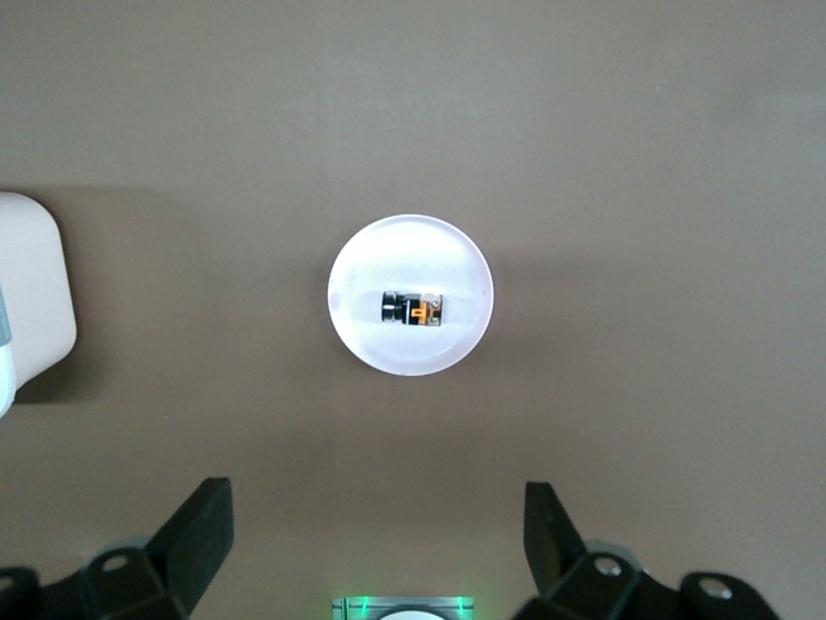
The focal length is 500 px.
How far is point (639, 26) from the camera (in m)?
0.504
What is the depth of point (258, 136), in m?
0.535
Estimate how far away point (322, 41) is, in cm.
51.1
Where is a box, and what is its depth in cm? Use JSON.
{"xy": [32, 297], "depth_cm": 49.2}
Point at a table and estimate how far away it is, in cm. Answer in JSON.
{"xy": [645, 155], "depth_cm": 53.5}
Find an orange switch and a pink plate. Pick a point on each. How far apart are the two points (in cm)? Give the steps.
Orange switch: pixel (413, 309), depth ~ 54.6 cm
Pink plate: pixel (355, 330), depth ~ 58.4 cm
Difference across the image ~ 7.2 cm
Depth difference = 58.4 - 54.6 = 3.8 cm
Total distance = sqrt(difference across the image**2 + depth difference**2) = sqrt(7.2**2 + 3.8**2) = 8.1 cm
